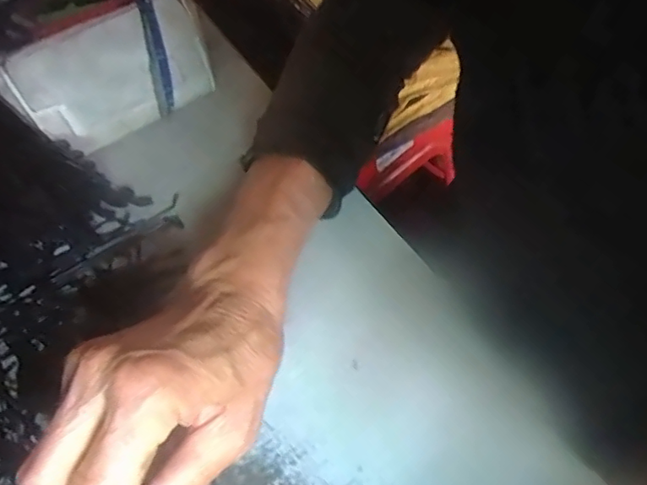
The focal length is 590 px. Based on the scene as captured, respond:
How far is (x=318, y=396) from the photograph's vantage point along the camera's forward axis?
301mm

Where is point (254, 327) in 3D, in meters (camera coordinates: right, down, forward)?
(-0.029, 0.037, 0.259)

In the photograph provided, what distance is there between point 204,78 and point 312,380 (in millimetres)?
237

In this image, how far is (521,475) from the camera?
0.265 metres

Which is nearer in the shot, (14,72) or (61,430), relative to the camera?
(61,430)

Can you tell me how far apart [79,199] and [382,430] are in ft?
0.709

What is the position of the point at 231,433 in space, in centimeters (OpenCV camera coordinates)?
(-3.7, 7.8, 24.7)

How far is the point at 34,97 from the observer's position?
1.175 feet

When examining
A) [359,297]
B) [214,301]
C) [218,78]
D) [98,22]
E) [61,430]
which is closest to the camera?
[61,430]

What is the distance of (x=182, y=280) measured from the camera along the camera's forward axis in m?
0.347

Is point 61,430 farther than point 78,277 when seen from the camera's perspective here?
No

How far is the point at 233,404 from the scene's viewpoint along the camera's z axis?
249 millimetres

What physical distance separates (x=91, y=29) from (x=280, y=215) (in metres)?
0.175

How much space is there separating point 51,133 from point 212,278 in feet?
0.554

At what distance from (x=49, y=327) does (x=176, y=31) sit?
200 millimetres

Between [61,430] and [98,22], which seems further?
[98,22]

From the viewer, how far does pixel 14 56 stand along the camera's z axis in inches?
13.42

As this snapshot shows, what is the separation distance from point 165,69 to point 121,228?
0.112m

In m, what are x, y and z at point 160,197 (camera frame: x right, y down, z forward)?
(-0.104, -0.029, 0.386)

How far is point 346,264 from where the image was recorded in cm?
33.7

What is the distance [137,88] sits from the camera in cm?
39.6

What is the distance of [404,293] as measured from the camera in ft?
1.069

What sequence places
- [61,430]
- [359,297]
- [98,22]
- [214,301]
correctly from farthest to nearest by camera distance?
[98,22]
[359,297]
[214,301]
[61,430]
